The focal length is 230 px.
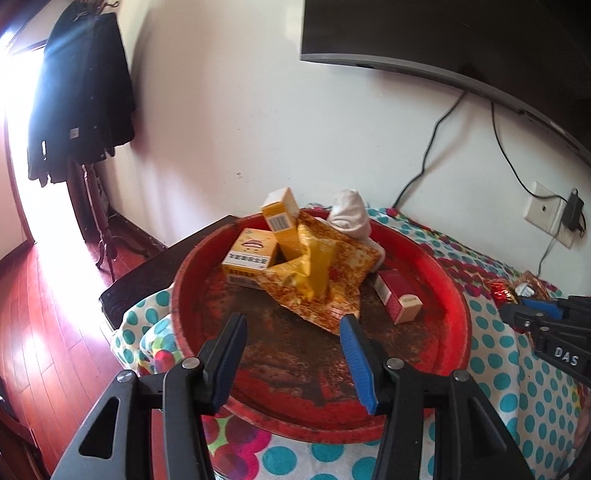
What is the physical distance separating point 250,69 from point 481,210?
0.65 m

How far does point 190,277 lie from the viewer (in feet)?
0.77

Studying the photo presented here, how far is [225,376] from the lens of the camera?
7.2cm

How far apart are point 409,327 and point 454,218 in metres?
0.32

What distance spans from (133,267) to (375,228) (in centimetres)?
135.6

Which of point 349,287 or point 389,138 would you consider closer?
point 349,287

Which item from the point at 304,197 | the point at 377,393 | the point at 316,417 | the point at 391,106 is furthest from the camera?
the point at 304,197

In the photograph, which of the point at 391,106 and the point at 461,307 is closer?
the point at 461,307

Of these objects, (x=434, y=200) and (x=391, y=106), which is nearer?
(x=391, y=106)

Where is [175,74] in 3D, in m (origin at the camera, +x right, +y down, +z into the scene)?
(-0.446, -0.638, 0.628)

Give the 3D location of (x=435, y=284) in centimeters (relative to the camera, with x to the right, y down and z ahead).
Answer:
(19.3, 5.8, 27.5)

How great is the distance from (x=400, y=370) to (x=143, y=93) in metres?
1.28

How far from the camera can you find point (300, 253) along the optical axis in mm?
298

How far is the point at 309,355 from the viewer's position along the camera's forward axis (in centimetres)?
19.8

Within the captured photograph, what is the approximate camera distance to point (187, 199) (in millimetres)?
886

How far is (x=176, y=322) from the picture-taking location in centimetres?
17.0

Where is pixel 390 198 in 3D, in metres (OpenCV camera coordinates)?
(0.210, -0.094, 0.481)

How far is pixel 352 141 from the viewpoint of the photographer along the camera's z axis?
0.47m

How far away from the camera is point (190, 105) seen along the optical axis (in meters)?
0.66

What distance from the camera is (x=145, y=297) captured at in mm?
416

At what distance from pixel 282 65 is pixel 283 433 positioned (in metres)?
0.66

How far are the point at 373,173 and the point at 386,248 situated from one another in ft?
0.68

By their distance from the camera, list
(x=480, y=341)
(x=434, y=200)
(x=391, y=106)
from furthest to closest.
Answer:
(x=434, y=200), (x=391, y=106), (x=480, y=341)
